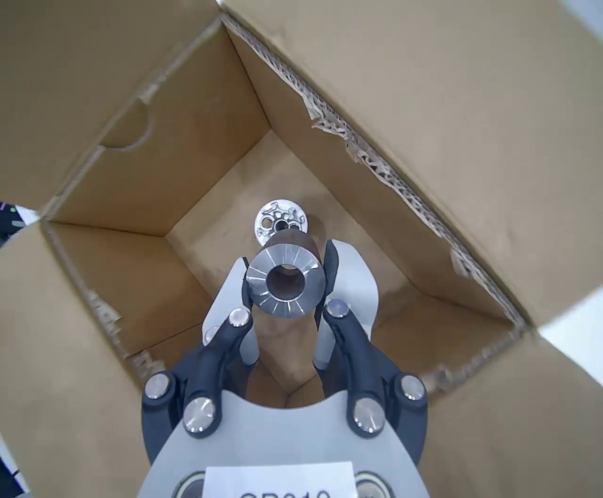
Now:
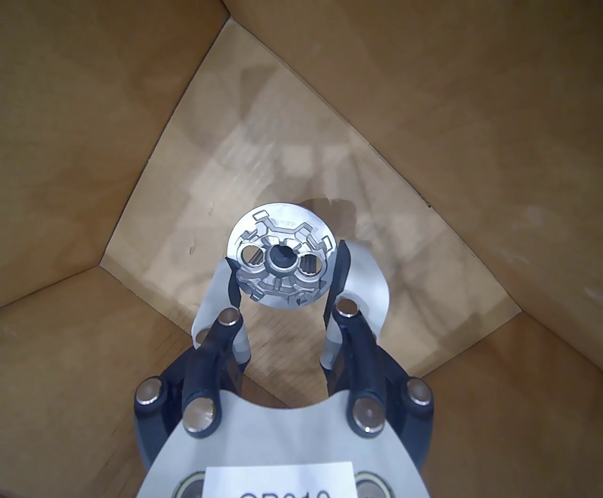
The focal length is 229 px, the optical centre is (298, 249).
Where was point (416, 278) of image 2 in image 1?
hidden
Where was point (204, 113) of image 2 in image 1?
[251, 163]
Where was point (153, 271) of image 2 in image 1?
[197, 244]
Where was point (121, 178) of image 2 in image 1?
[201, 186]
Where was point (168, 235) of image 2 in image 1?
[214, 222]
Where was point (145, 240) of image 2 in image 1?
[199, 224]
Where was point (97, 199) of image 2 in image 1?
[187, 192]
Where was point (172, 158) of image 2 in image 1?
[229, 181]
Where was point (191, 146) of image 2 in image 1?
[240, 177]
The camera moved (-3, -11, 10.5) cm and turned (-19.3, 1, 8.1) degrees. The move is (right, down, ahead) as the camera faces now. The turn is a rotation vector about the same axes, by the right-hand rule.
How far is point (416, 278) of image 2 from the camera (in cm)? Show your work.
Match in image 1: hidden, so can't triangulate
Depth by eye ≈ 17.2 cm
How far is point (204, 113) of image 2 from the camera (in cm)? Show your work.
Match in image 1: (251, 163)
Lens distortion: too large to triangulate
Depth by eye ≈ 14.7 cm
